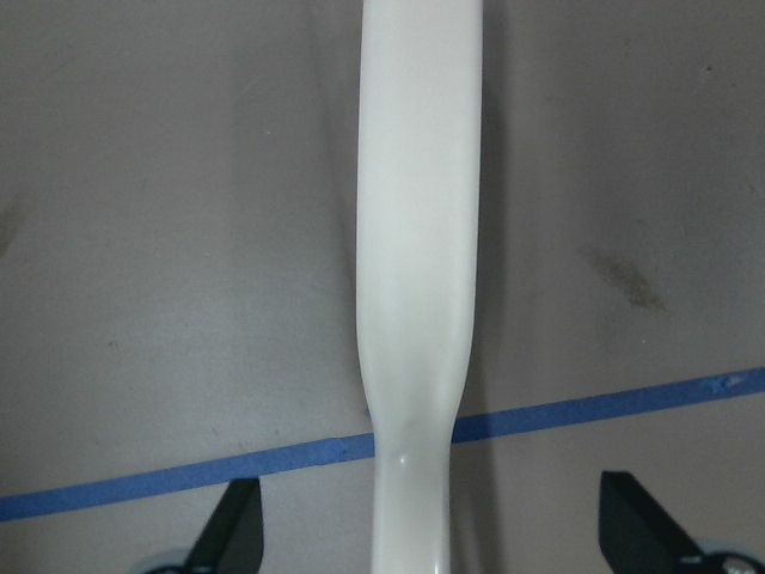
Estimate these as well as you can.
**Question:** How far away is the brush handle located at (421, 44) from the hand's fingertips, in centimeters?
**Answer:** 13.4 cm

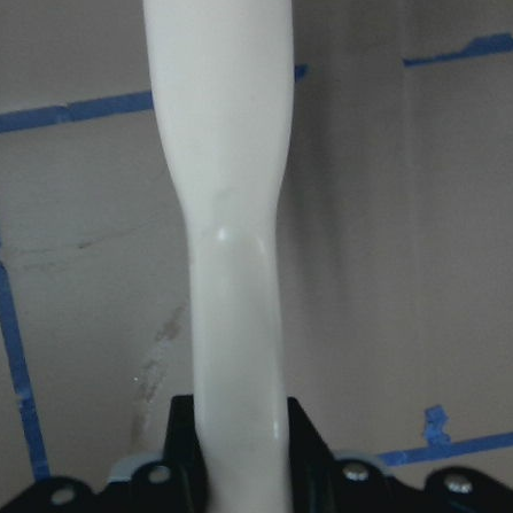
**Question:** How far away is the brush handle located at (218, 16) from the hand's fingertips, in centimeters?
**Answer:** 11.6 cm

